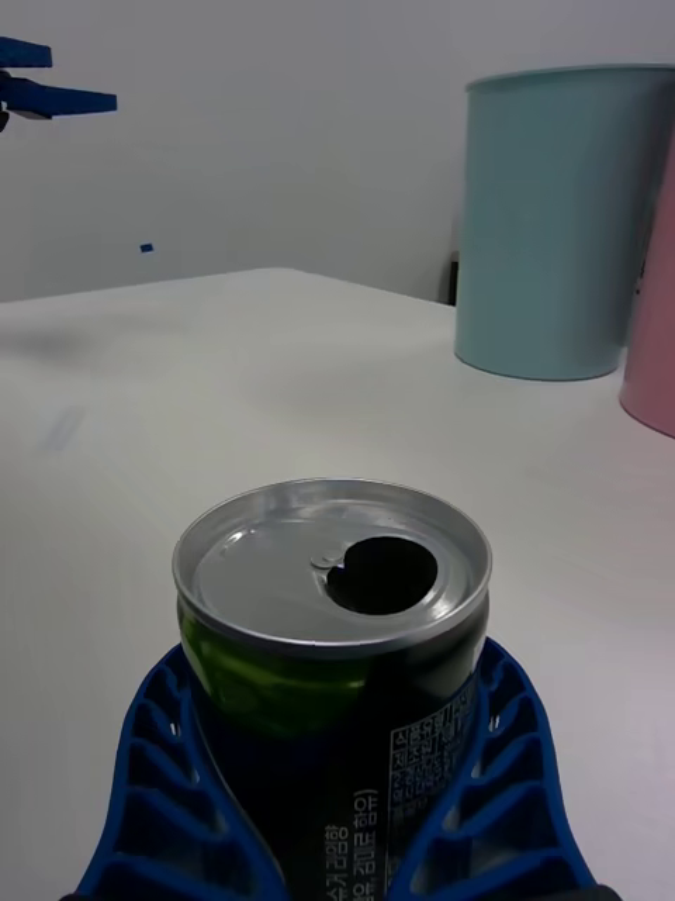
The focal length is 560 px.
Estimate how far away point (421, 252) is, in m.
1.861
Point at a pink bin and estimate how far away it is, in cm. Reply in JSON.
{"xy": [647, 389], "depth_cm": 37.5}
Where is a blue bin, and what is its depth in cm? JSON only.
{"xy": [558, 202], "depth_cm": 40.0}
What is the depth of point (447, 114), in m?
1.719
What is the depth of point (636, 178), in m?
0.392
